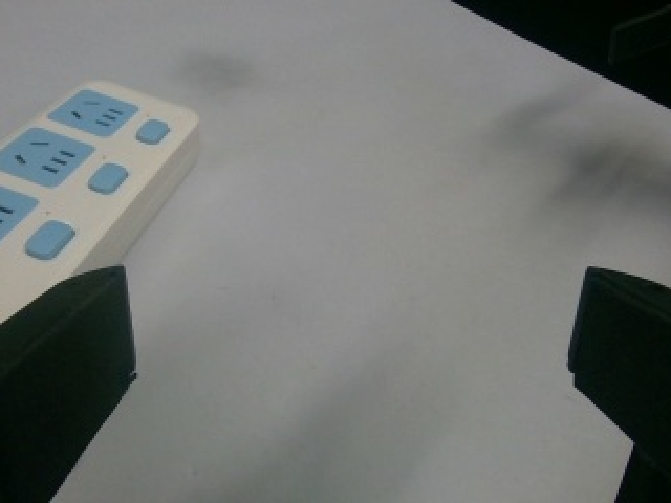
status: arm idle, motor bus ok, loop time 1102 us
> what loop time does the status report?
1102 us
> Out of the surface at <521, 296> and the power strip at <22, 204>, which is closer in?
power strip at <22, 204>
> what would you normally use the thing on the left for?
plugging in electrical devices
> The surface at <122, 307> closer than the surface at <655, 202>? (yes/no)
yes
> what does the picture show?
a white power strip with blue sockets and switches lies on a pale surface, with two dark gripper jaws at the lower edges.
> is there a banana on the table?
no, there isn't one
